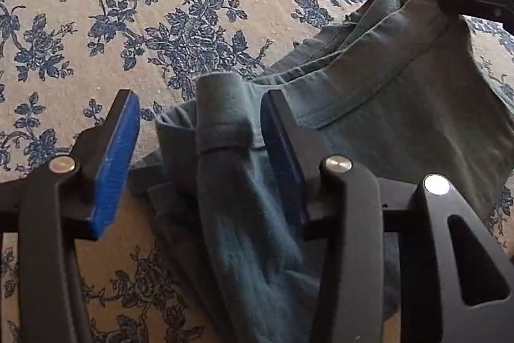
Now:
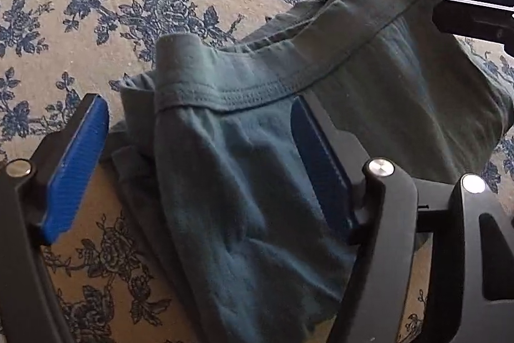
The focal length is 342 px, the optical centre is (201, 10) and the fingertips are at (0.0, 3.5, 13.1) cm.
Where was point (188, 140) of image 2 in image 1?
[230, 180]
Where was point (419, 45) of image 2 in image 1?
[445, 75]
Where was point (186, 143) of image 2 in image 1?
[227, 182]
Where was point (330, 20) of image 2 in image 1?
[362, 51]
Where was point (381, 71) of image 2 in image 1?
[410, 103]
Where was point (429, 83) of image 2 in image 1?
[453, 113]
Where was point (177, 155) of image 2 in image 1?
[219, 195]
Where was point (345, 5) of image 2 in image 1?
[377, 36]
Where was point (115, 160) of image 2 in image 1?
[150, 196]
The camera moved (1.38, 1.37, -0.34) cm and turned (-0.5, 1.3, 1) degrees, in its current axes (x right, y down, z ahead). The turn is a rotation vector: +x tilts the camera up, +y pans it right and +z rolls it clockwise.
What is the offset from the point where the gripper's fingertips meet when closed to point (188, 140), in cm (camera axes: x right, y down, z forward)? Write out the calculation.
In image 1: (230, 180)
Lens distortion: too large to triangulate
Estimated depth ~ 11.4 cm
Right of the camera ~ -0.4 cm
Down from the camera ~ 4.5 cm
Offset = (right, down, depth) - fingertips = (-0.4, 4.5, 11.4) - (0.0, 3.5, 13.1) = (-0.4, 1.0, -1.7) cm
Would closing now pinch that exact spot? yes
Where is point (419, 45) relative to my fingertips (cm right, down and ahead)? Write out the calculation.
In image 1: (445, 75)
Lens distortion: too large to triangulate
Estimated depth ~ 15.6 cm
Right of the camera ~ 11.7 cm
Down from the camera ~ 1.9 cm
Offset = (right, down, depth) - fingertips = (11.7, 1.9, 15.6) - (0.0, 3.5, 13.1) = (11.7, -1.6, 2.5) cm
Would closing now pinch that exact spot? no
